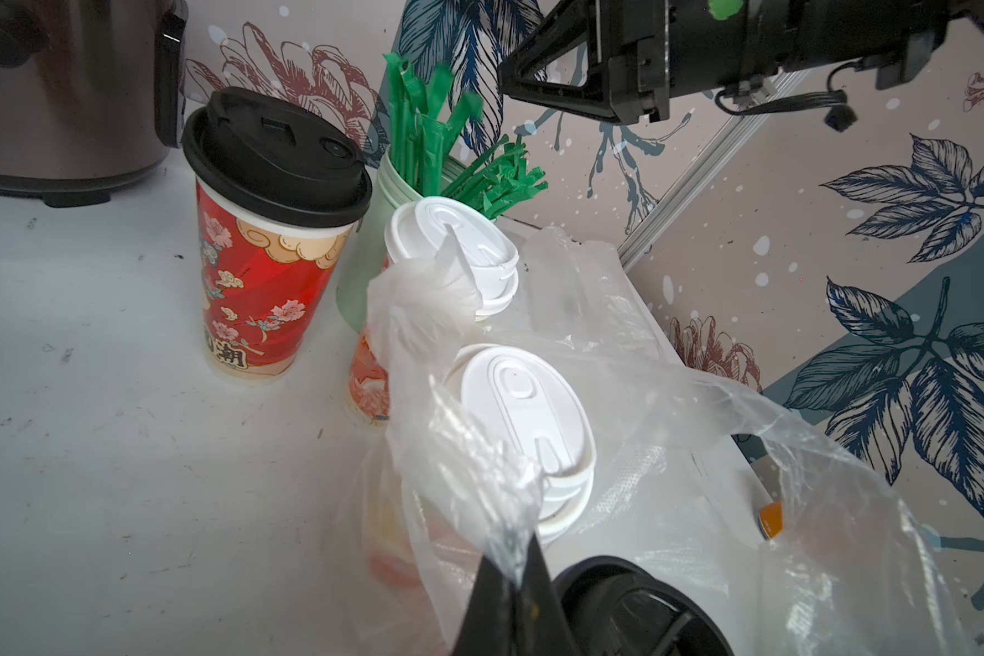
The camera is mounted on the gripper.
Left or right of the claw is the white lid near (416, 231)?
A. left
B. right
A. left
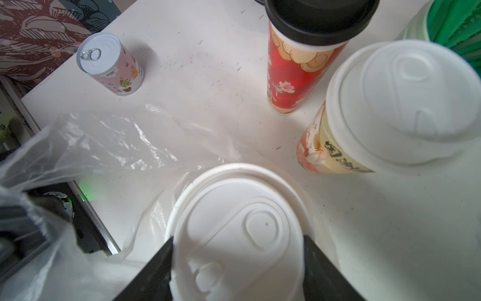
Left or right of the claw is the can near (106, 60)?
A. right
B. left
B. left
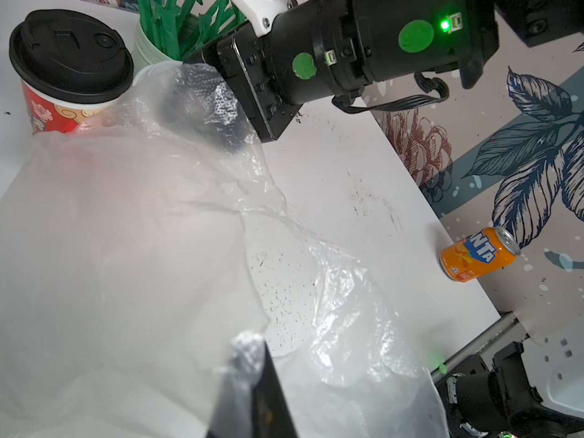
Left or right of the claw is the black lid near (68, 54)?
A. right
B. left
B. left
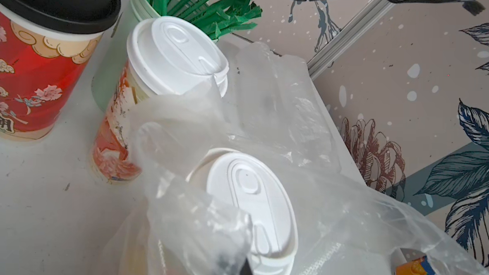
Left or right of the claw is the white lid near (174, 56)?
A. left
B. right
A. left
